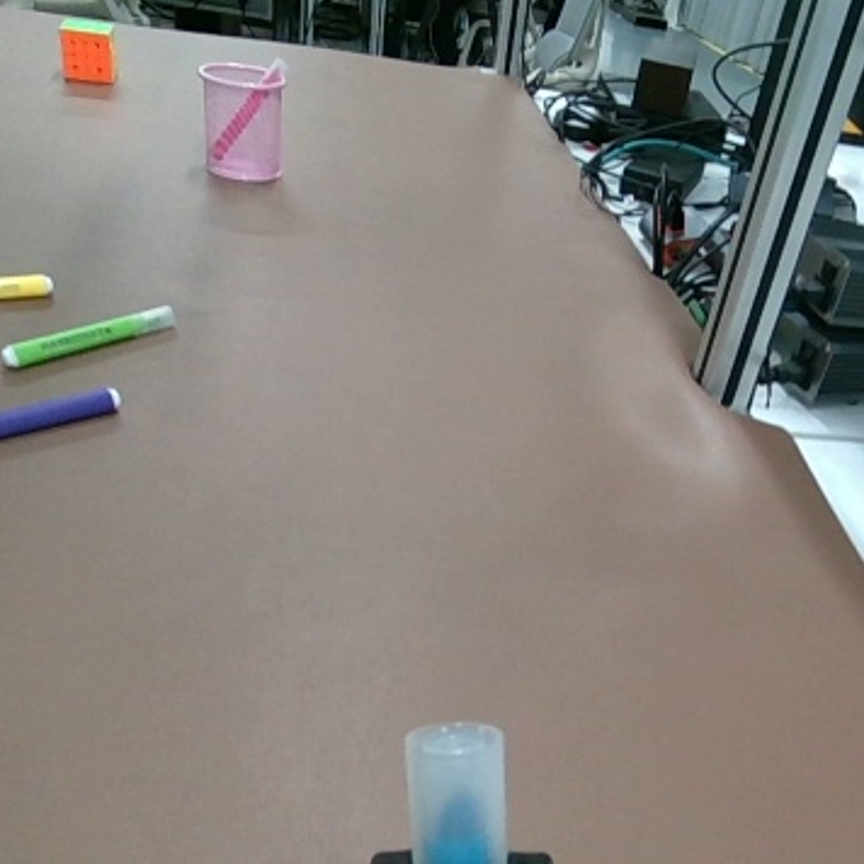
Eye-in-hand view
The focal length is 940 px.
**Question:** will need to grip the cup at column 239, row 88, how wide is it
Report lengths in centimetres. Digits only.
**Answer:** 7.6

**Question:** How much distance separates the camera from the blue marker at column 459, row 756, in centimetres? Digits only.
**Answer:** 14.7

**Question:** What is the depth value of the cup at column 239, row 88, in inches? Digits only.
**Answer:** 37.7

